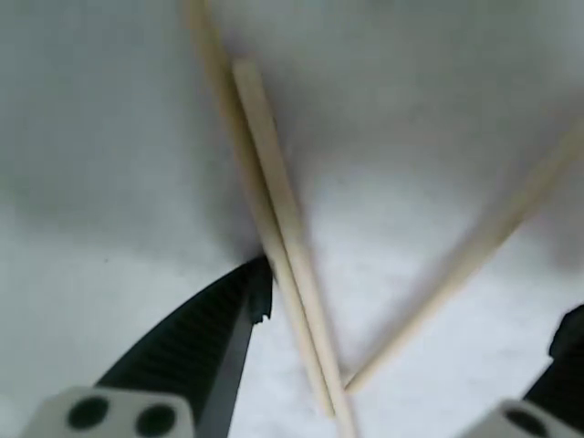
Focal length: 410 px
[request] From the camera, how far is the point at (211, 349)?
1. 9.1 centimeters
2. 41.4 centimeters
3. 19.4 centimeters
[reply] 1
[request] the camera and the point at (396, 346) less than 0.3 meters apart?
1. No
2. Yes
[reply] 2
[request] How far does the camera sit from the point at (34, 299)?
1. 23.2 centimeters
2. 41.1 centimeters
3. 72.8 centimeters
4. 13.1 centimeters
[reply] 4
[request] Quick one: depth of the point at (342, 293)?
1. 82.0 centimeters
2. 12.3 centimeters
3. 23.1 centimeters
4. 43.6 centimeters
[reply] 2
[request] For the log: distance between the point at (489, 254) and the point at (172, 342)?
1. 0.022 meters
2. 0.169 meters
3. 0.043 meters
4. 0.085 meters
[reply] 4
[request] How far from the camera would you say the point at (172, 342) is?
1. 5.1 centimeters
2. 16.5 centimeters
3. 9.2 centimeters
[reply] 3
